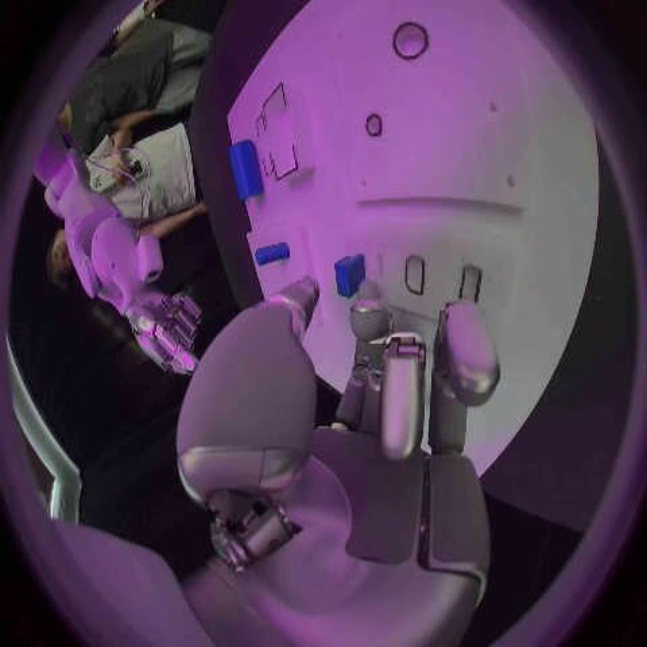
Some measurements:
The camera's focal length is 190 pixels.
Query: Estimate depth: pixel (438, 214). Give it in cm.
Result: Approximately 8.5 centimeters
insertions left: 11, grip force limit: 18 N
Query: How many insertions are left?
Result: There are 11 insertions left.
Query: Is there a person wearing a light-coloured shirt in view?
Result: Yes, a person in a light-coloured shirt is at the upper left.
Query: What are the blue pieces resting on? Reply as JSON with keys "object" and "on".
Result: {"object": "blue pieces", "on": "white board"}
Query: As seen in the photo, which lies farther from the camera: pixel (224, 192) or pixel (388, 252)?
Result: Pixel (224, 192)
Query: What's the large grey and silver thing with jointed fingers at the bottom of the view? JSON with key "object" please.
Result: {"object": "robot hand"}
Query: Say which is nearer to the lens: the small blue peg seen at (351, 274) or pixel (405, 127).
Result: Pixel (405, 127)
